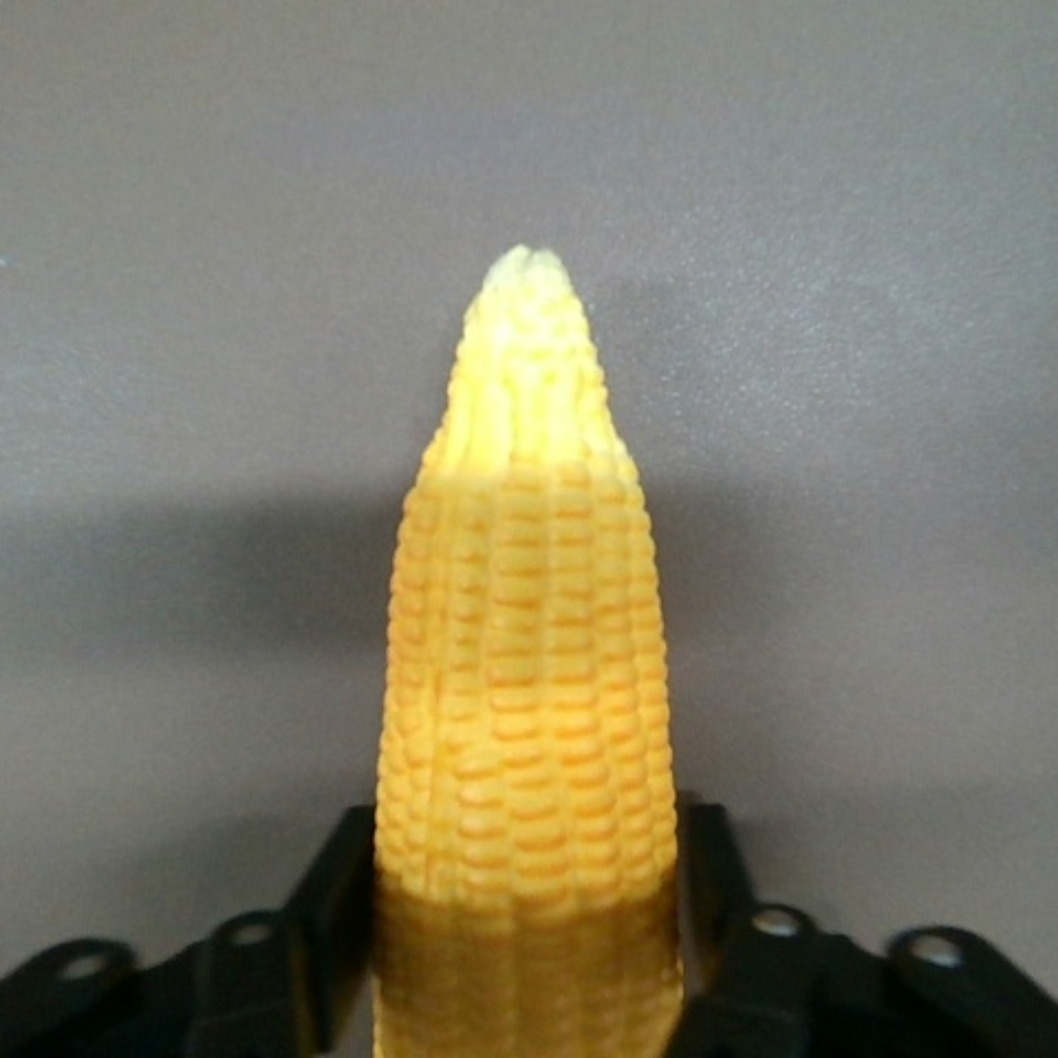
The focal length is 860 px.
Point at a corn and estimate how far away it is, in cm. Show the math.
Pixel: (527, 799)
Endpoints: (389, 652), (664, 652)
Apparent size = 664 - 389 = 275 px
Physical size ~ 4.2 cm
Distance from the camera = focal length * physical size / apparent size = 860 * 4.2 / 275 = 13.1 cm
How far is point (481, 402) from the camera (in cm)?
12.6
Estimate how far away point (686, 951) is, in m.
0.149
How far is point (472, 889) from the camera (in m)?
0.120
